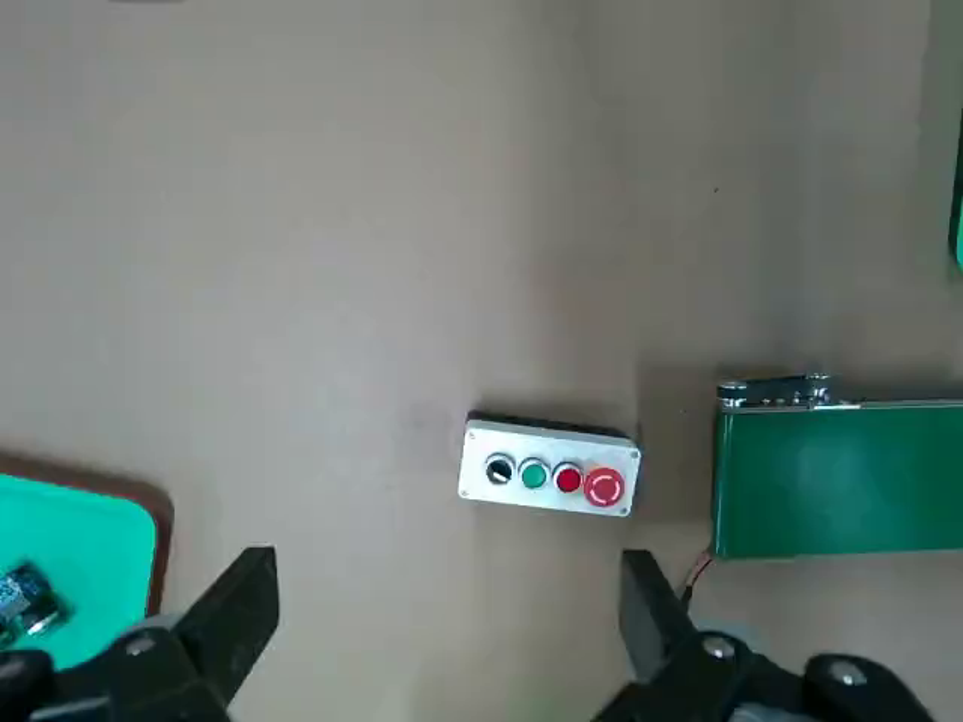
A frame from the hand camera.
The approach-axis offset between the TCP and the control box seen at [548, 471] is 15 inches.
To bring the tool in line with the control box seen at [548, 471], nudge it right.
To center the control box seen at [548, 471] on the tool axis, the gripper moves 2 inches to the right and 4 inches down.
